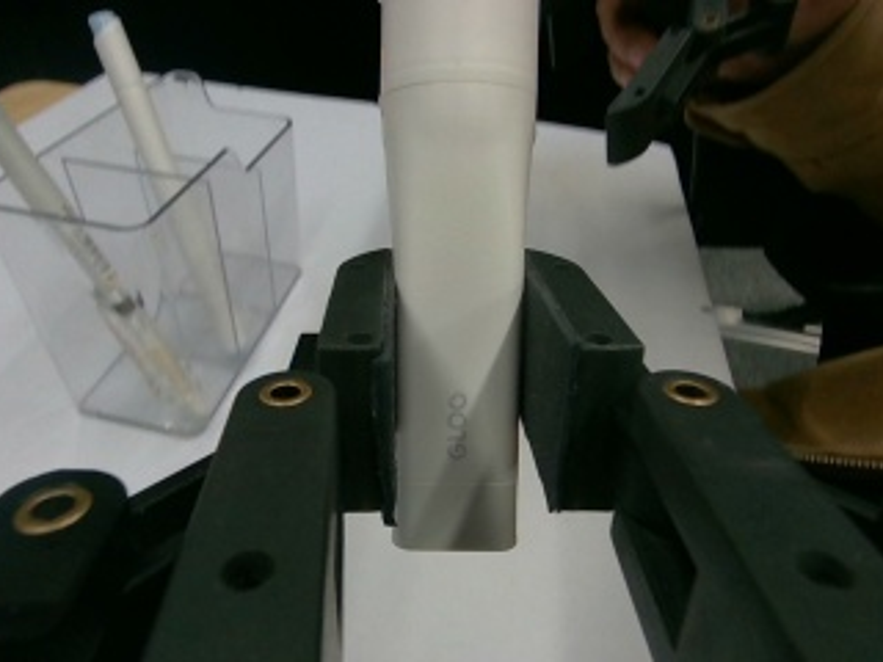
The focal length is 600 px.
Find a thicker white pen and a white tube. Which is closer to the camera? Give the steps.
Thicker white pen: at (128, 318), depth ≈ 21.0 cm
White tube: at (456, 42), depth ≈ 7.8 cm
Compare the depths: 7.8 < 21.0
Closer: white tube
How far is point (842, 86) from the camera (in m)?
0.270
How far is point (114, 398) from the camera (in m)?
0.244
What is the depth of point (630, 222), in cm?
39.6
